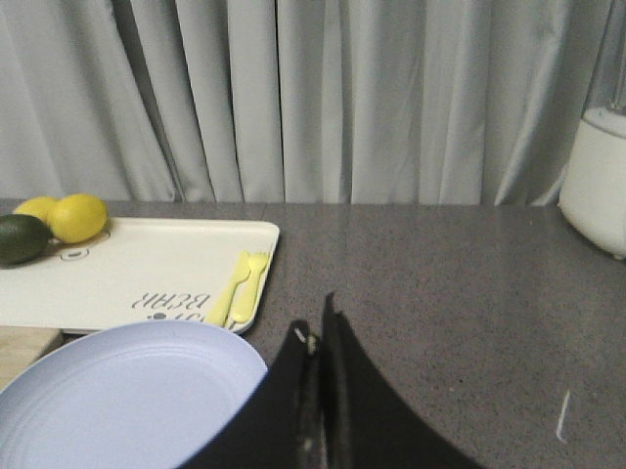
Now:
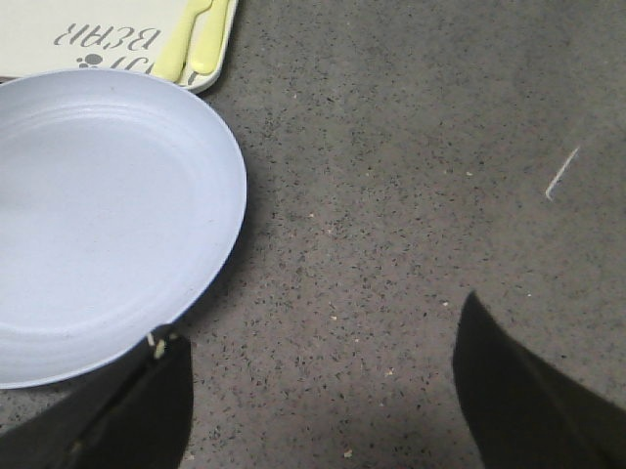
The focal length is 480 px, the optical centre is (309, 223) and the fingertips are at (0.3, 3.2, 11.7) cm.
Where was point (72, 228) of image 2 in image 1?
[134, 438]
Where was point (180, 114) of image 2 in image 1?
[223, 349]
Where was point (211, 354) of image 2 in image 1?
out of view
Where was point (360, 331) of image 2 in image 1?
out of view
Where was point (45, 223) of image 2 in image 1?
[113, 435]
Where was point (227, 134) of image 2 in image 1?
[259, 360]
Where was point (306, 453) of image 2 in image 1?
out of view
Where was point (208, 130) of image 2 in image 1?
[245, 359]
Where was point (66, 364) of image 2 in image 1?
out of view
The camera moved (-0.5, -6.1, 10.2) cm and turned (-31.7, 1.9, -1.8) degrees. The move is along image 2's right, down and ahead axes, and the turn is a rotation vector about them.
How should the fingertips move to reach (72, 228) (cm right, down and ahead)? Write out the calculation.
In image 1: (134, 438)
Lens distortion: small
Corrected for the turn = (134, 438) rotated by (31.7, -1.9, 1.8) degrees = (128, 155)
Parallax in y = 155 − 228 = -73 px
Pixels from centre = 155 − 223 = -68 px
Depth = (focal length × move down − pixels from centre × move ahead) / parallax = (480 × (-6.1) − (-68) × 10.2) / (-73) = (-2928 − (-693.6)) / (-73) = -2234.4 / (-73) = 30.6 cm
Right of the camera ≈ -15.0 cm
Down from the camera ≈ 0.3 cm
From the fingertips = (right, down, depth) − fingertips = (-15.0, 0.3, 30.6) − (0.3, 3.2, 11.7) = (-15.3, -2.9, 18.9) cm
Would closing now pinch that exact spot? no
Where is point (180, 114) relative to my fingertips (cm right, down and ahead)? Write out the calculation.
In image 1: (223, 349)
Lens distortion: small
Corrected for the turn = (223, 349) rotated by (31.7, -1.9, 1.8) degrees = (205, 73)
Parallax in y = 73 − 114 = -41 px
Pixels from centre = 73 − 223 = -150 px
Depth = (focal length × move down − pixels from centre × move ahead) / parallax = (480 × (-6.1) − (-150) × 10.2) / (-41) = (-2928 − (-1530)) / (-41) = -1398 / (-41) = 34.1 cm
Right of the camera ≈ -9.1 cm
Down from the camera ≈ -7.6 cm
From the fingertips = (right, down, depth) − fingertips = (-9.1, -7.6, 34.1) − (0.3, 3.2, 11.7) = (-9.4, -10.8, 22.4) cm
Would closing now pinch that exact spot? no
